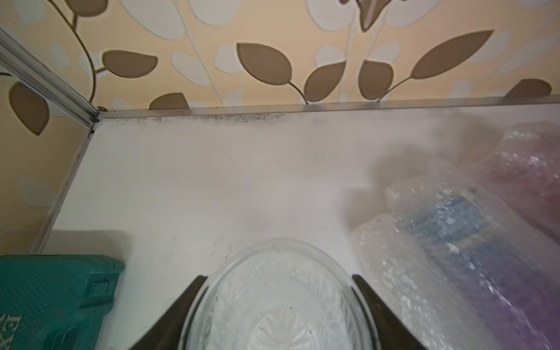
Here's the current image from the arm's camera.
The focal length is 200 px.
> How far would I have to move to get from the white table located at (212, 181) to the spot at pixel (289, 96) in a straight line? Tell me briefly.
Looks like 23.4 centimeters.
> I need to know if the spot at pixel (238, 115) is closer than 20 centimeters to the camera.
No.
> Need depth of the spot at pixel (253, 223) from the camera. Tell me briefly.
Roughly 33.0 centimeters.
